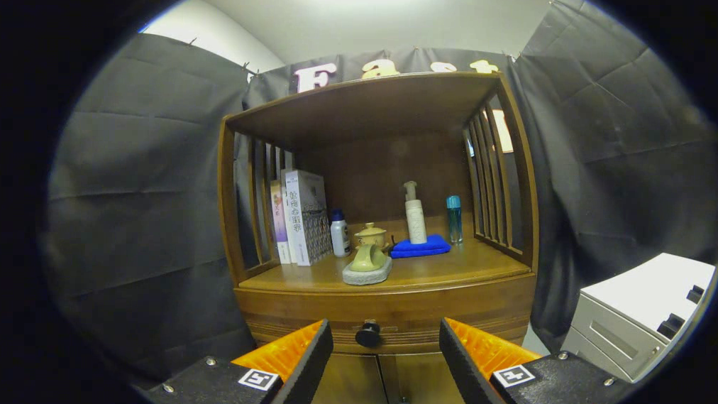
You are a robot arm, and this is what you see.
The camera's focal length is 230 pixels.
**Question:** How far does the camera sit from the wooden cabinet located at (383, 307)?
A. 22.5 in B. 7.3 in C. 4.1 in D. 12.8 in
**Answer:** D. 12.8 in

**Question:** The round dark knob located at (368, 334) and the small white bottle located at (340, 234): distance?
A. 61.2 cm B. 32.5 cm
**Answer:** B. 32.5 cm

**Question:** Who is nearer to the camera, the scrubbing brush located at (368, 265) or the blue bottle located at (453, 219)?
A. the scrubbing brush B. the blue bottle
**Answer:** A. the scrubbing brush

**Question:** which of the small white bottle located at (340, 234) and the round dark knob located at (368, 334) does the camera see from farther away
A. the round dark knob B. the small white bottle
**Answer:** B. the small white bottle

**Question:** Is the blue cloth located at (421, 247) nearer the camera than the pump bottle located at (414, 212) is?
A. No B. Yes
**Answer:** B. Yes

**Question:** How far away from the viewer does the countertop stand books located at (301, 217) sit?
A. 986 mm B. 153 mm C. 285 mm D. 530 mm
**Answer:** D. 530 mm

